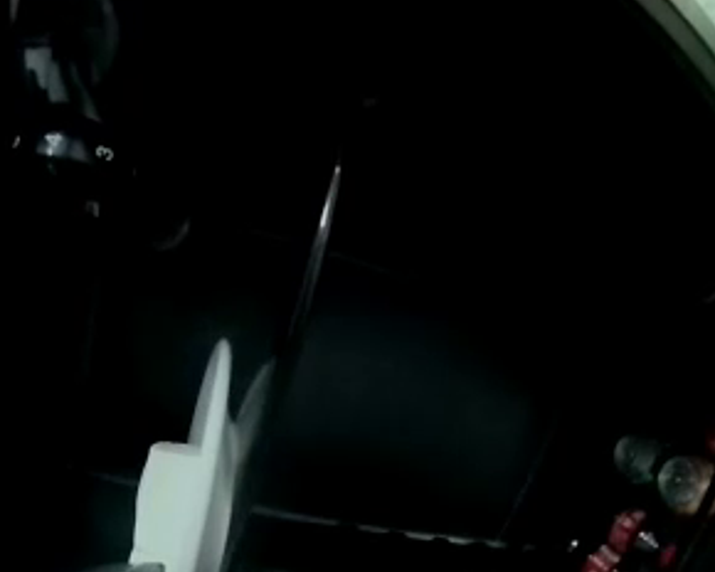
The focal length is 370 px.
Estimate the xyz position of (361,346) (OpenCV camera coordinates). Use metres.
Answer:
(0.005, 0.059, 0.380)

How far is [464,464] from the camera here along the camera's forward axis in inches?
17.40

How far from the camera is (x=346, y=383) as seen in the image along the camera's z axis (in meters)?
0.380

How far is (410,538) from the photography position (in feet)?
1.403

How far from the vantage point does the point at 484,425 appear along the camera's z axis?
443mm

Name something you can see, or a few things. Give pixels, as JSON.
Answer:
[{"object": "plate", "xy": [193, 506]}]

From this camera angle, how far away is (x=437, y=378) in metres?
0.413

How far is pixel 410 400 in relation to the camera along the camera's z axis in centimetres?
40.6

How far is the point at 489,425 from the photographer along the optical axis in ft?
1.461

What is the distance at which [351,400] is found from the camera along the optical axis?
1.256ft
